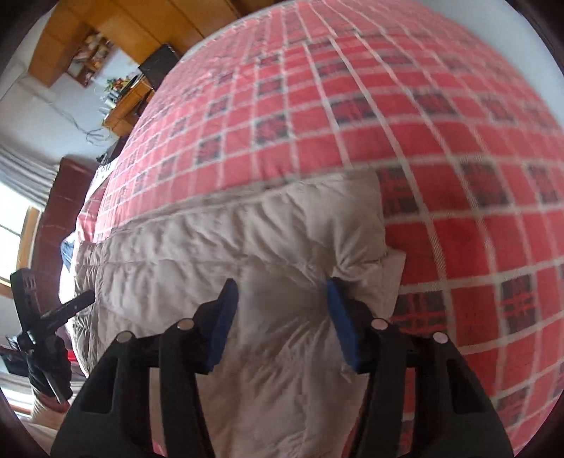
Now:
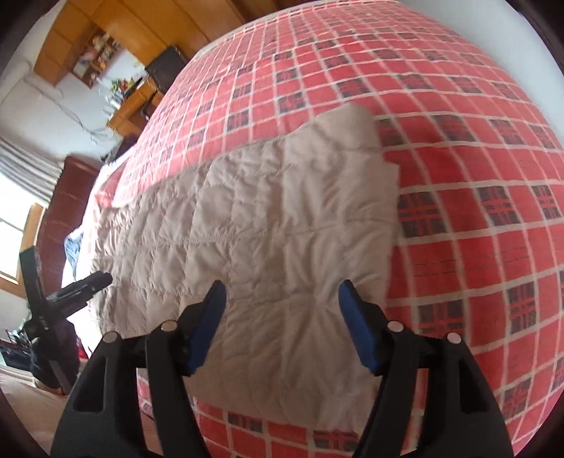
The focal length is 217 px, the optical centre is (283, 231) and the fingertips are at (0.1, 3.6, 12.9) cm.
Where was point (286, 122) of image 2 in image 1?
[262, 160]
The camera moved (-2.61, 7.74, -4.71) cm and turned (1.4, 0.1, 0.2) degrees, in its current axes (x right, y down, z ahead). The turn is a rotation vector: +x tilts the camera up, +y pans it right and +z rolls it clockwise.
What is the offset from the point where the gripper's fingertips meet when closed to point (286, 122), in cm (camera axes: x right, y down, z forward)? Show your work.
Same point in image 1: (262, 160)
Lens distortion: too large to triangulate
Depth ≈ 26.4 cm
Right of the camera ≈ 0.4 cm
Down from the camera ≈ -14.5 cm
From the fingertips = (right, down, depth) - fingertips = (0.4, -14.5, 26.4) - (0.1, 3.6, 12.9) = (0.3, -18.1, 13.5) cm
Is that point where the fingertips would close? no
